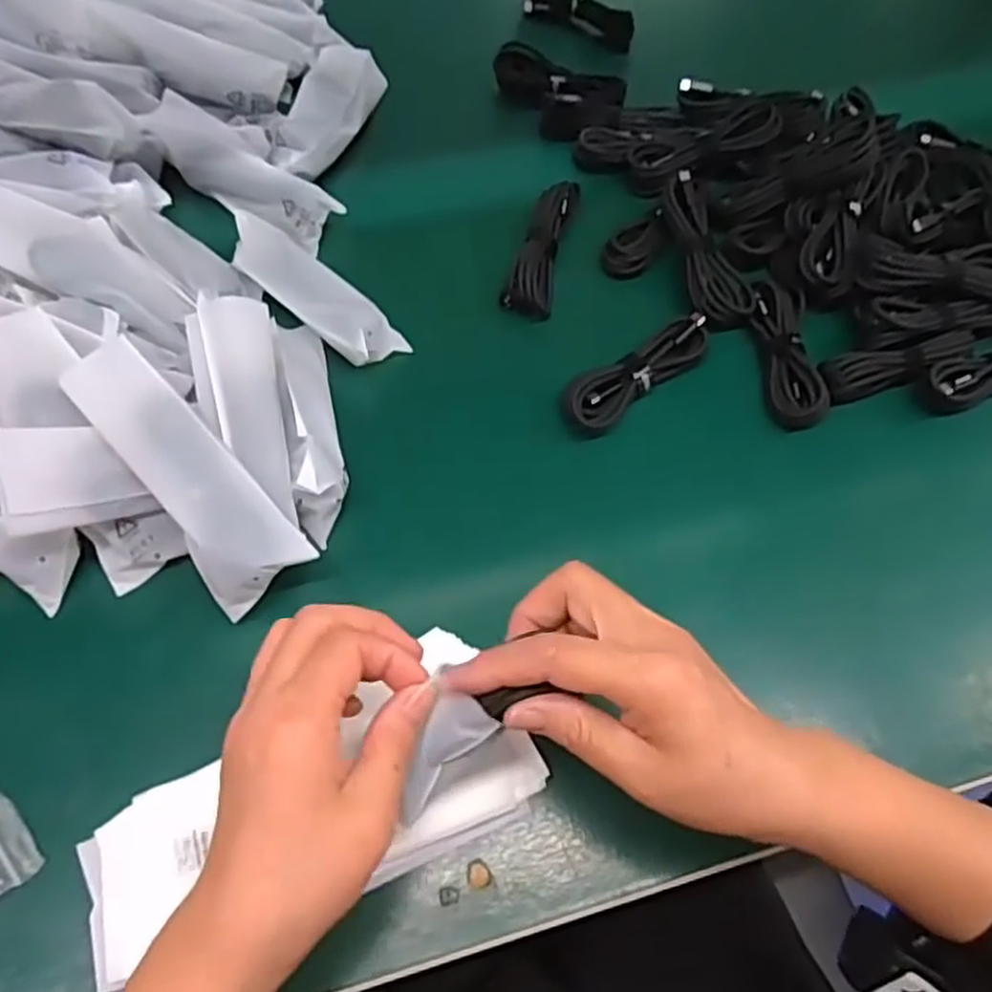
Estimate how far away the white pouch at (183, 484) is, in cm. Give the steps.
Endpoints: (89, 354), (270, 580)
Real span ≈ 15.4 cm
Span in pixels = √((270 − 89)² + (580 − 354)²) = 290 px
Focal length ≈ 750 px
Depth = focal length × real span ÷ span in pixels = 750 × 15.4 ÷ 290 = 39.8 cm
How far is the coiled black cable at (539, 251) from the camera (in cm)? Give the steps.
Endpoints: (562, 181), (526, 317)
Real span ≈ 9.9 cm
Span in pixels = √((562 − 526)² + (317 − 181)²) = 141 px
Depth = focal length × real span ÷ span in pixels = 750 × 9.9 ÷ 141 = 52.7 cm
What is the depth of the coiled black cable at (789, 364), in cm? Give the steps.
Endpoints: (753, 282), (809, 427)
Real span ≈ 10.2 cm
Span in pixels = √((809 − 753)² + (427 − 282)²) = 155 px
Depth = focal length × real span ÷ span in pixels = 750 × 10.2 ÷ 155 = 49.4 cm
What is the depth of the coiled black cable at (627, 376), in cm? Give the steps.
Endpoints: (564, 416), (707, 335)
Real span ≈ 10.5 cm
Span in pixels = √((707 − 564)² + (416 − 335)²) = 164 px
Depth = focal length × real span ÷ span in pixels = 750 × 10.5 ÷ 164 = 48.0 cm
